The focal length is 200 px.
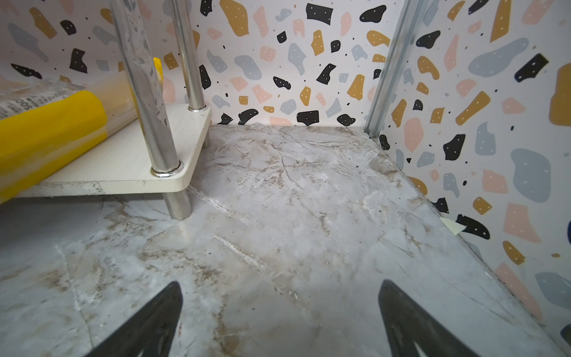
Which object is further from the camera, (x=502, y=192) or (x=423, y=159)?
(x=423, y=159)

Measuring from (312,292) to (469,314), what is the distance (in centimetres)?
14.3

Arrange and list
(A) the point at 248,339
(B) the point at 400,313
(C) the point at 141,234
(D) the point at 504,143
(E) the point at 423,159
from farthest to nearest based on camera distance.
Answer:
1. (E) the point at 423,159
2. (D) the point at 504,143
3. (C) the point at 141,234
4. (A) the point at 248,339
5. (B) the point at 400,313

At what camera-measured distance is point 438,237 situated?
0.246 m

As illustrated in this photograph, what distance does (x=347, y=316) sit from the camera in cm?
17.5

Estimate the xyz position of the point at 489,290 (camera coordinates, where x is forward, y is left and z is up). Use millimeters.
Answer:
(201, -209, -108)

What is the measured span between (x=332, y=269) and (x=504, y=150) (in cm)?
27.4

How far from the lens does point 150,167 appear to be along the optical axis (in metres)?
0.207

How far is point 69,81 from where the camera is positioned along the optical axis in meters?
0.410

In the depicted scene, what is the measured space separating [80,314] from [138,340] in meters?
0.160

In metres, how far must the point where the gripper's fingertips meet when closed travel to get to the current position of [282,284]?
0.108

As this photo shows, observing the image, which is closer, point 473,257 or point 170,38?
point 473,257

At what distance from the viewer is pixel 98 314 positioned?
0.163m

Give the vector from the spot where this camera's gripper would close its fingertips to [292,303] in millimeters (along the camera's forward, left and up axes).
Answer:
(86, -11, -56)

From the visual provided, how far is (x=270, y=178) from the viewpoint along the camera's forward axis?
311 mm

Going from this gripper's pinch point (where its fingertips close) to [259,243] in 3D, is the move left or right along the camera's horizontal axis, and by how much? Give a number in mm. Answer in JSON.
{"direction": "left", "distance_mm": 23}

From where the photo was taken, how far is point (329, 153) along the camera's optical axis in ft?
1.244

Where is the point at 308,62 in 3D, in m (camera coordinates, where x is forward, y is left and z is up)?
(0.433, -0.059, 0.230)

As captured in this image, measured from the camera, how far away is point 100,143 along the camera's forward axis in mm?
235

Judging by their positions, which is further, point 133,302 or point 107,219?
point 107,219

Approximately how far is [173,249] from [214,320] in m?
0.083

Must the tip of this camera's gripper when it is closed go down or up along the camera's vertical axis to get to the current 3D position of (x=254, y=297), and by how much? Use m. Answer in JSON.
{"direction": "down", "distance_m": 0.052}

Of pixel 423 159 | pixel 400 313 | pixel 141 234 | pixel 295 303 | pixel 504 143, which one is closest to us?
pixel 400 313

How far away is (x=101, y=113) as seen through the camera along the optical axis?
0.223 m

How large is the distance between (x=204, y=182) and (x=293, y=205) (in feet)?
0.436

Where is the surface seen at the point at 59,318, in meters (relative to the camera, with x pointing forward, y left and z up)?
(0.160, 0.178, -0.106)

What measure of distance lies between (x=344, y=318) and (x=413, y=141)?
0.367 metres
